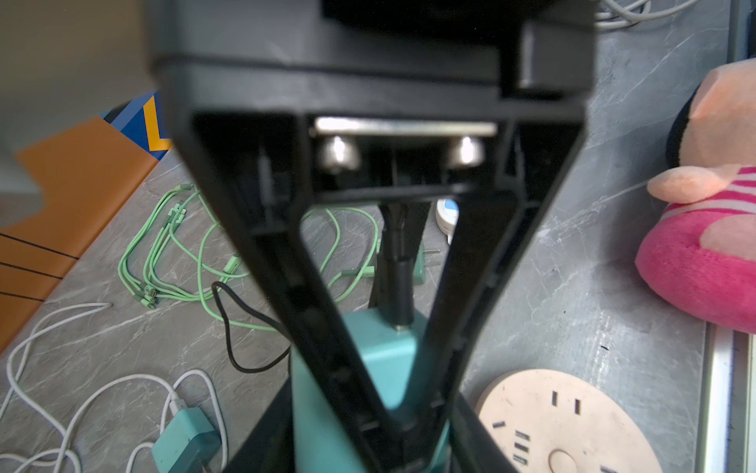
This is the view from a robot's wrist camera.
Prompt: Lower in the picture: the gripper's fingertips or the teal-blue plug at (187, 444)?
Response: In the picture, the teal-blue plug at (187, 444) appears lower than the gripper's fingertips.

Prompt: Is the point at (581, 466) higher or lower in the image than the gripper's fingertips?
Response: In the image, the point at (581, 466) appears lower than the gripper's fingertips.

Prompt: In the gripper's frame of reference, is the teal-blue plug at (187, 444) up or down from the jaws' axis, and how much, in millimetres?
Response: Shift 170 mm down.

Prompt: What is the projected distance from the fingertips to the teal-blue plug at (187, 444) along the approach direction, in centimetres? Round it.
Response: Around 6 cm forward.

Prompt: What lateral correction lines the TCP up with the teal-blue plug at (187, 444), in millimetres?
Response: 158 mm left or so.

